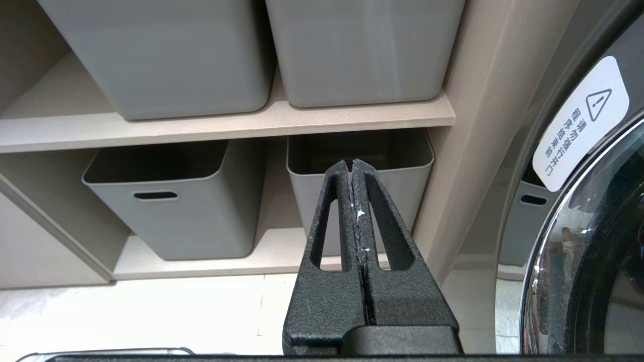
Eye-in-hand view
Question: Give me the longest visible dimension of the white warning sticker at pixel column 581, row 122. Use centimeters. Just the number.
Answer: 9.1

